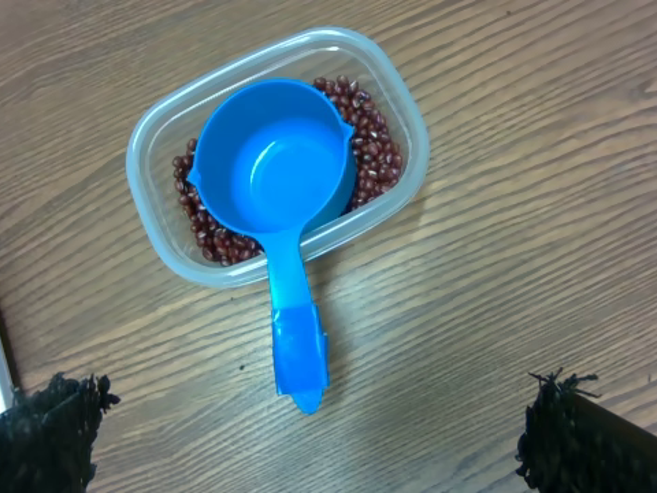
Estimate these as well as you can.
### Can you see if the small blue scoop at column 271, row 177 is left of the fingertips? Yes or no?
yes

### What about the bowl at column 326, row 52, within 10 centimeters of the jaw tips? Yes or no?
no

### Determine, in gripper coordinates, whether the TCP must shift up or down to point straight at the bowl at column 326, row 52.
Go up.

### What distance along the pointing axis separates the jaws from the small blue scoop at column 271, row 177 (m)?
Estimated 0.200 meters.

